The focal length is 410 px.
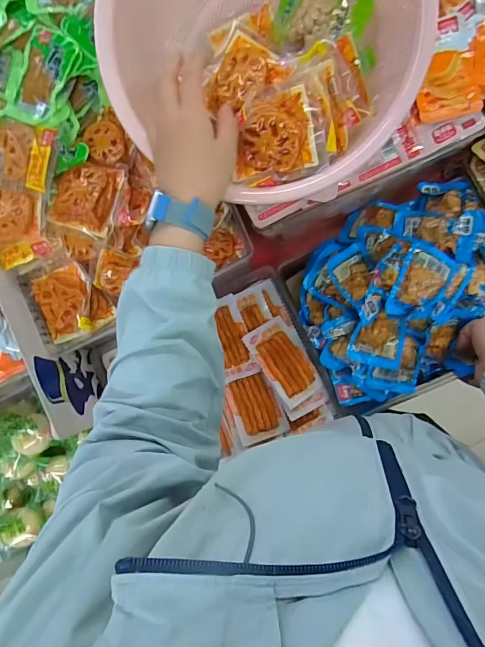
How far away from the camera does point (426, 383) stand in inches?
23.21

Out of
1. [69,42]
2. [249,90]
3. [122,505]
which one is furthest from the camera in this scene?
[69,42]

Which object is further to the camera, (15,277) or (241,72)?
(15,277)

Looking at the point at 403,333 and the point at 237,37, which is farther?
the point at 403,333

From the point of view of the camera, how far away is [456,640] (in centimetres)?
17.8

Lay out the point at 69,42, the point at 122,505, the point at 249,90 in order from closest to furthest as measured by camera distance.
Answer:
the point at 122,505
the point at 249,90
the point at 69,42

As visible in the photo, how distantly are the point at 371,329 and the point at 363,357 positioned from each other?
0.133 ft

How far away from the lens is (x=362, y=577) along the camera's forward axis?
0.208 m

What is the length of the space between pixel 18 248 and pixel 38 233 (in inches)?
1.49

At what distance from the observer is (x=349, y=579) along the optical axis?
0.678 feet

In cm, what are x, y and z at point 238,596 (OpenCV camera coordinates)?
(-0.2, 12.5, 18.9)

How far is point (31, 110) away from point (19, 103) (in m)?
0.018

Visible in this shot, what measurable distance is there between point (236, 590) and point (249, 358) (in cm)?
41.0

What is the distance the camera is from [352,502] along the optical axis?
0.830ft

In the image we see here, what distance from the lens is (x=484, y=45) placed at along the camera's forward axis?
18.53 inches

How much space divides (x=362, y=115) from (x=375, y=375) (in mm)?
325

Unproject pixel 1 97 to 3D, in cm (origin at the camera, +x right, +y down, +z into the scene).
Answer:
(-29.5, -27.6, 50.1)

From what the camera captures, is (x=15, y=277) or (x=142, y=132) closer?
(x=142, y=132)

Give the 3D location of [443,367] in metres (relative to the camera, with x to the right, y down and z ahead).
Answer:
(0.283, 0.062, 0.578)

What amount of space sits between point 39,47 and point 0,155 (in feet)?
0.440

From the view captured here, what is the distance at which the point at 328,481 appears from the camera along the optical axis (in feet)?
0.915

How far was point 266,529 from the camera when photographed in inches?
9.42

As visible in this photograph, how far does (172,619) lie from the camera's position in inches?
7.13
